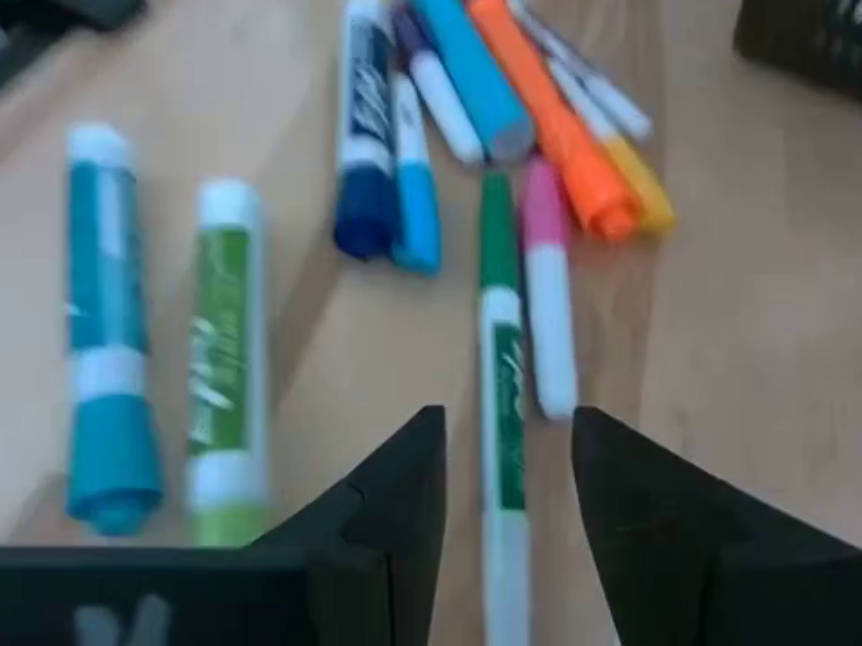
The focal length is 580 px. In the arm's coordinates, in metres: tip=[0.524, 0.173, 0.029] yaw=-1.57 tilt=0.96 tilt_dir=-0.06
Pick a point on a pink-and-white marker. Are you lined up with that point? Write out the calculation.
Pink-and-white marker: at (546, 307)
Going straight down, the gripper lands at: (492, 473)
Gap right in the picture ≈ 0.016 m
Gap up in the picture ≈ 0.046 m
Picture right, in the arm's axes = (cos(yaw), sin(yaw)) = (cos(-1.57), sin(-1.57)) = (0.001, -1.000)
Picture up, in the arm's axes = (-sin(yaw), cos(yaw)) = (1.000, 0.001)
Move = gap right × picture right + gap up × picture up = 0.016 × (0.001, -1.000) + 0.046 × (1.000, 0.001) = (0.046, -0.016) m
Target = tip + move = (0.524, 0.173) + (0.046, -0.016) = (0.570, 0.157) m
Distance to move = √(0.046² + (-0.016)²) = 0.049 m
Lined up (within 0.02 m)? 0.049 ≥ 0.02, so no
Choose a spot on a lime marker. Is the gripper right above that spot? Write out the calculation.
Lime marker: at (223, 359)
Going straight down, the gripper lands at: (492, 473)
Gap right in the picture ≈ -0.063 m
Gap up in the picture ≈ 0.022 m
Picture right, in the arm's axes = (cos(yaw), sin(yaw)) = (cos(-1.57), sin(-1.57)) = (0.001, -1.000)
Picture up, in the arm's axes = (-sin(yaw), cos(yaw)) = (1.000, 0.001)
Move = gap right × picture right + gap up × picture up = -0.063 × (0.001, -1.000) + 0.022 × (1.000, 0.001) = (0.022, 0.063) m
Target = tip + move = (0.524, 0.173) + (0.022, 0.063) = (0.546, 0.236) m
Distance to move = √(0.022² + 0.063²) = 0.067 m
Lined up (within 0.02 m)? 0.067 ≥ 0.02, so no
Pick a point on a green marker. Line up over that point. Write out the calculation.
Green marker: at (503, 431)
Going straight down, the gripper lands at: (492, 473)
Gap right in the picture ≈ 0.003 m
Gap up in the picture ≈ 0.010 m
Picture right, in the arm's axes = (cos(yaw), sin(yaw)) = (cos(-1.57), sin(-1.57)) = (0.001, -1.000)
Picture up, in the arm's axes = (-sin(yaw), cos(yaw)) = (1.000, 0.001)
Move = gap right × picture right + gap up × picture up = 0.003 × (0.001, -1.000) + 0.010 × (1.000, 0.001) = (0.010, -0.003) m
Target = tip + move = (0.524, 0.173) + (0.010, -0.003) = (0.534, 0.170) m
Distance to move = √(0.010² + (-0.003)²) = 0.010 m
Lined up before moving (within 0.02 m)? 0.010 < 0.02, so yes
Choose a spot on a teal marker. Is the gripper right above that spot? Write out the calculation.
Teal marker: at (106, 359)
Going straight down, the gripper lands at: (492, 473)
Gap right in the picture ≈ -0.089 m
Gap up in the picture ≈ 0.021 m
Picture right, in the arm's axes = (cos(yaw), sin(yaw)) = (cos(-1.57), sin(-1.57)) = (0.001, -1.000)
Picture up, in the arm's axes = (-sin(yaw), cos(yaw)) = (1.000, 0.001)
Move = gap right × picture right + gap up × picture up = -0.089 × (0.001, -1.000) + 0.021 × (1.000, 0.001) = (0.021, 0.089) m
Target = tip + move = (0.524, 0.173) + (0.021, 0.089) = (0.545, 0.262) m
Distance to move = √(0.021² + 0.089²) = 0.091 m
Lined up (within 0.02 m)? 0.091 ≥ 0.02, so no
